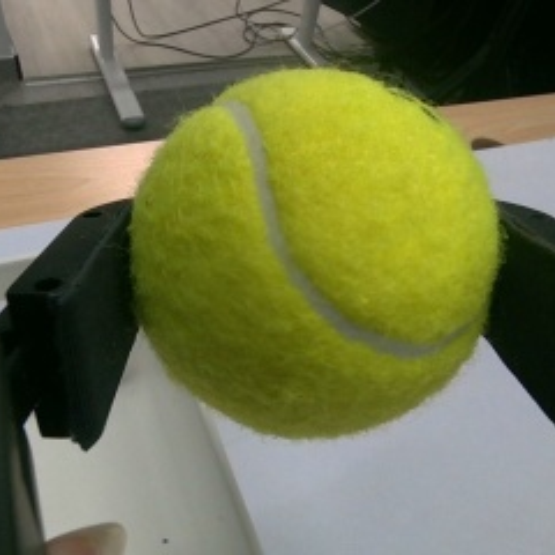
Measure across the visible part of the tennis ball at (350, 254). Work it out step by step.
Actual size ≈ 6.4 cm
Endpoints: (132, 254), (498, 254)
Size in pixels = 498 − 132 = 366 px
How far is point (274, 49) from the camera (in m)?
2.12
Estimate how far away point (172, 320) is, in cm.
8.5
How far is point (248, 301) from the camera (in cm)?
7.6
